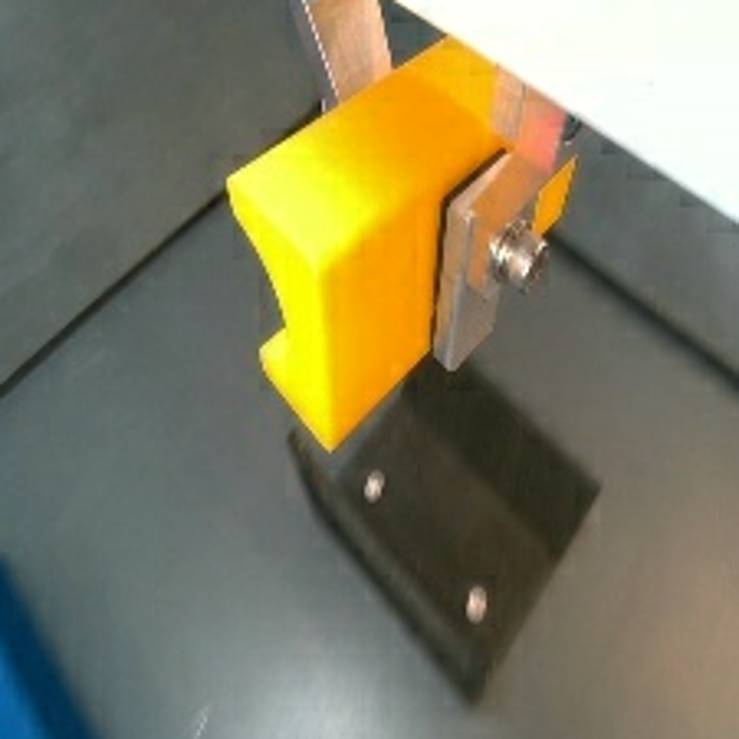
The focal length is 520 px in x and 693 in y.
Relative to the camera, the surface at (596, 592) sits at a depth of 274 millimetres.
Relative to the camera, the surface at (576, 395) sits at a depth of 324 millimetres.
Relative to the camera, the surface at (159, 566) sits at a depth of 302 millimetres.
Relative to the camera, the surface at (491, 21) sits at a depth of 80 millimetres.
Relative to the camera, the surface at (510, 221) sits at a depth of 114 millimetres.
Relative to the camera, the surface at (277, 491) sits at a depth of 316 millimetres.
